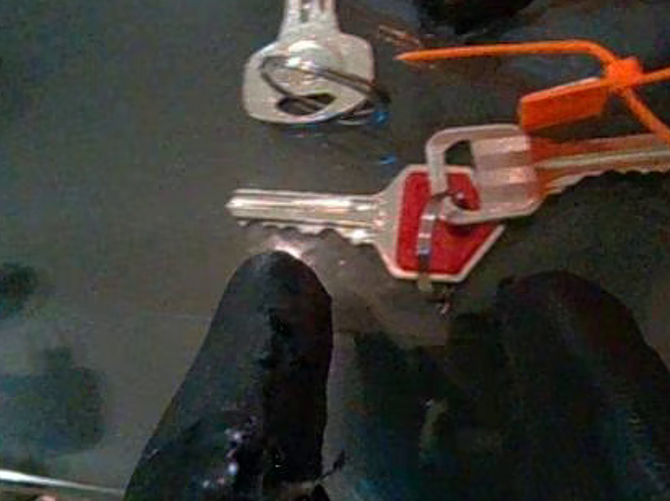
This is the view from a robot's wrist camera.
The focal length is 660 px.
In the real scene, point (354, 365) and point (260, 357) are separated by 56 mm, point to point.
The estimated distance from point (99, 247) to point (310, 417) is 80 mm.
Point (310, 417) appears at a camera distance of 77 mm.
Of point (260, 357) and point (456, 412), the one in front from the camera's view is point (260, 357).
